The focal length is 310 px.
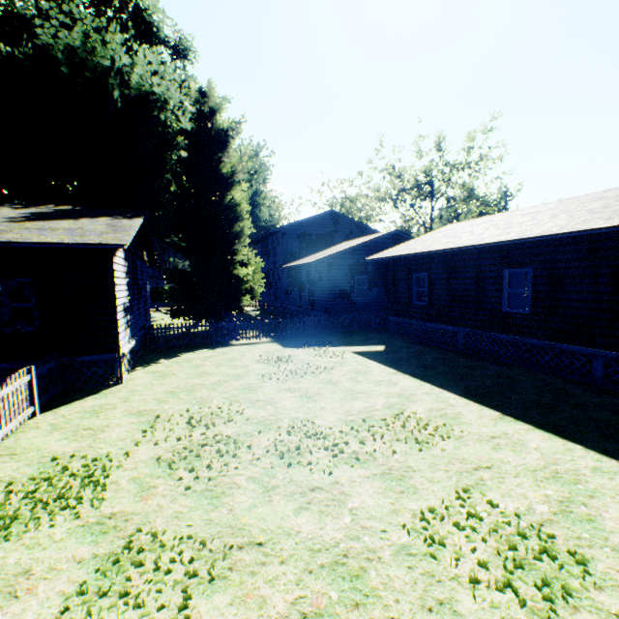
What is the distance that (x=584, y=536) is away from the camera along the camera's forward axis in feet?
12.8

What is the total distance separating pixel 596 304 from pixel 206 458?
37.0 feet

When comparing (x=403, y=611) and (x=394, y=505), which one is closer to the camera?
(x=403, y=611)

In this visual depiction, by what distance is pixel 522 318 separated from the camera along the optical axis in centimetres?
1112

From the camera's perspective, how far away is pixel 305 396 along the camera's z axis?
8.90 m

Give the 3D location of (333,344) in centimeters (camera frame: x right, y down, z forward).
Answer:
(122, 182, 1595)

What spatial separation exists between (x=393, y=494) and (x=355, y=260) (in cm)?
1756

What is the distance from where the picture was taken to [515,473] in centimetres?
519

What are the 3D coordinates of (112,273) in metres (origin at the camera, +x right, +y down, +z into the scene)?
(-6.32, -1.17, 9.95)

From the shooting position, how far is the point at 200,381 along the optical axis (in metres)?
10.4

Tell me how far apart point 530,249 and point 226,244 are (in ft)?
52.6

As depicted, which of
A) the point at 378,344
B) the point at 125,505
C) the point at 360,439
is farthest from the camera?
the point at 378,344

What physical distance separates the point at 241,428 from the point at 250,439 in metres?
0.57

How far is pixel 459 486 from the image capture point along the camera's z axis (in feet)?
16.0

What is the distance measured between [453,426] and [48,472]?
7908 millimetres

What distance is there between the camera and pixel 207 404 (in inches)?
331

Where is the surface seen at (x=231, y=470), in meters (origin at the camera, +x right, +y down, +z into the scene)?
(-1.37, 2.83, 5.44)

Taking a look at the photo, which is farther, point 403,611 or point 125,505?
point 125,505

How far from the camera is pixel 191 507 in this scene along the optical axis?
4566mm

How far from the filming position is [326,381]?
10.1 m

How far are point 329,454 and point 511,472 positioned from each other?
310cm

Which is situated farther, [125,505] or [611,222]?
[611,222]

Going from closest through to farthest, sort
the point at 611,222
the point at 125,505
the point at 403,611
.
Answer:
the point at 403,611 → the point at 125,505 → the point at 611,222
